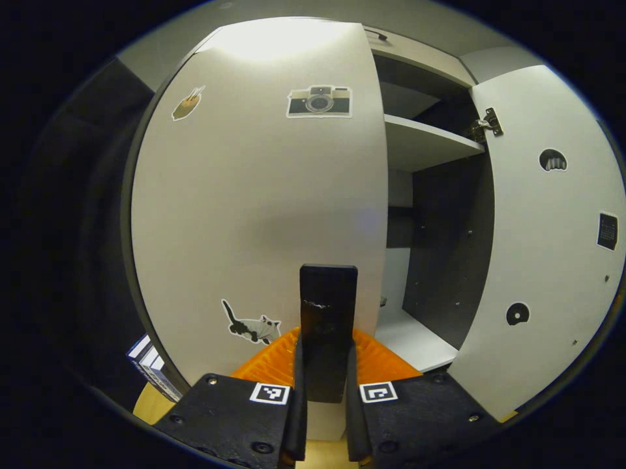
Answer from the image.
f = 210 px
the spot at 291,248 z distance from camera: 0.138 m
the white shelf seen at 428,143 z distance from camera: 0.257 m
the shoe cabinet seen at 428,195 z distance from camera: 0.402 m
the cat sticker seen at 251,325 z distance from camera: 0.146 m
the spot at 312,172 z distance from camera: 0.133 m
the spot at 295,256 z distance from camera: 0.139 m
